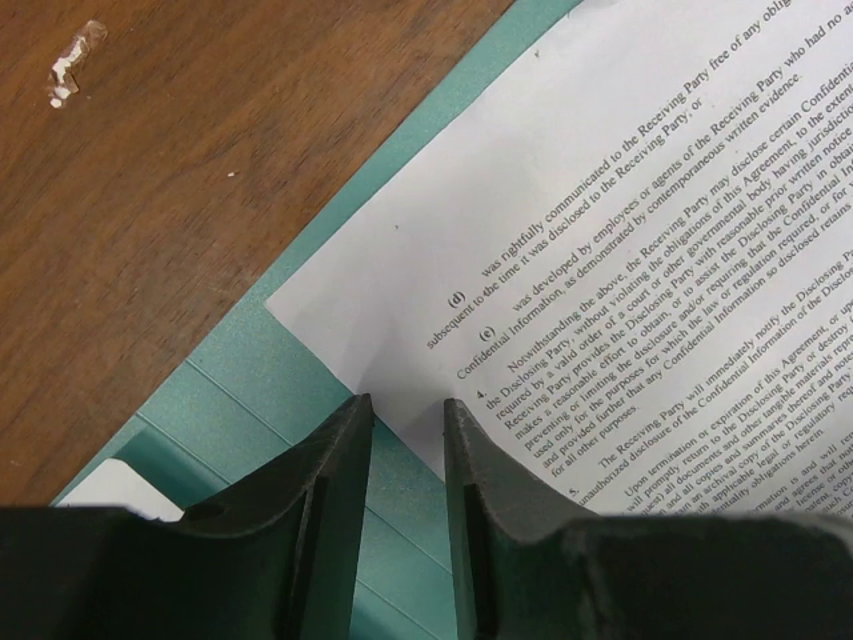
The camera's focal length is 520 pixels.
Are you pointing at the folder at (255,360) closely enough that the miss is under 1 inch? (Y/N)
N
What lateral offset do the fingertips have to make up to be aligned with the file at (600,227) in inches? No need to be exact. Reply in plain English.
The lateral move that lines the hand up with the file at (600,227) is 2 inches right.
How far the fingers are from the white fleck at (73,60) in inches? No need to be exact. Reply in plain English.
From the end effector fingertips to the white fleck at (73,60) it is 5 inches.
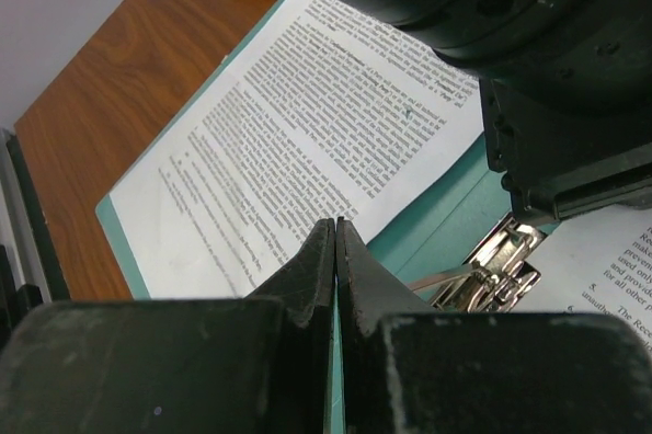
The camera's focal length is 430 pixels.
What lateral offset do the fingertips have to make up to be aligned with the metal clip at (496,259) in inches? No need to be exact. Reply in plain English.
The lateral move that lines the hand up with the metal clip at (496,259) is 3 inches right.
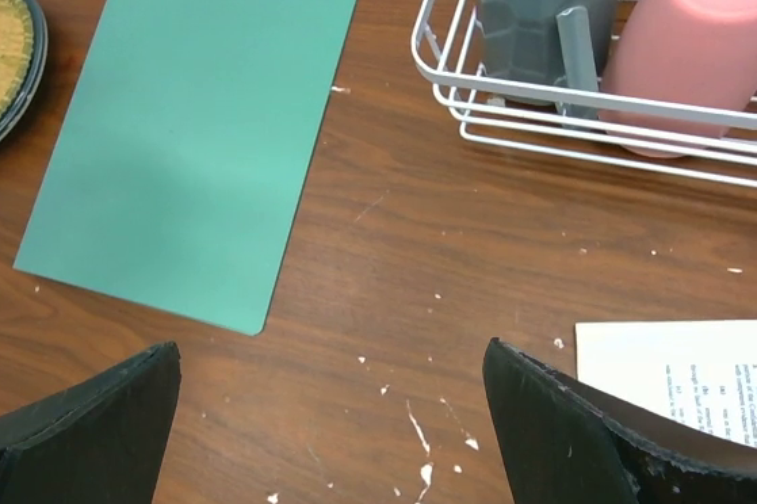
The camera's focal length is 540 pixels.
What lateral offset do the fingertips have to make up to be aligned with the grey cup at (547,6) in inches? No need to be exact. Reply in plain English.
The lateral move that lines the hand up with the grey cup at (547,6) is 4 inches right.
